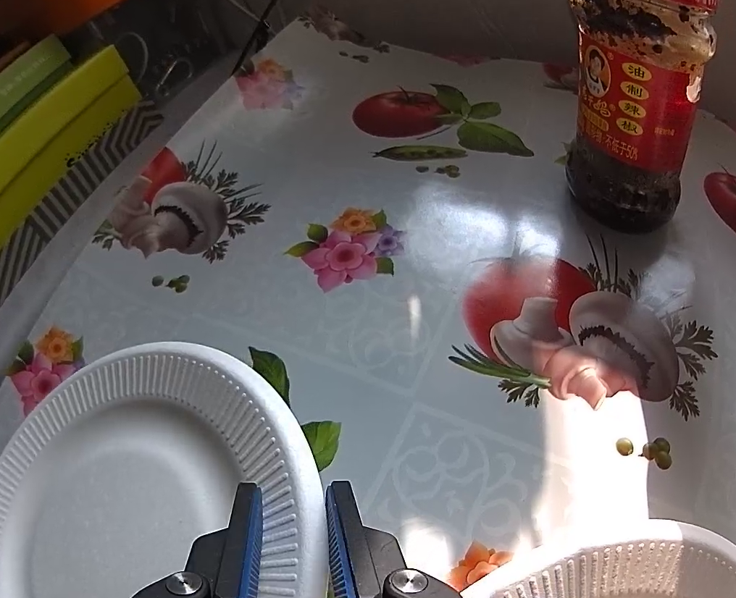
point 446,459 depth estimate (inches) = 6.0
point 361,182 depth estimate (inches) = 10.1
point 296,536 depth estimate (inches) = 4.1
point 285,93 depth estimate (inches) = 12.4
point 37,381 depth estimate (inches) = 7.9
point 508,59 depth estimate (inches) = 13.2
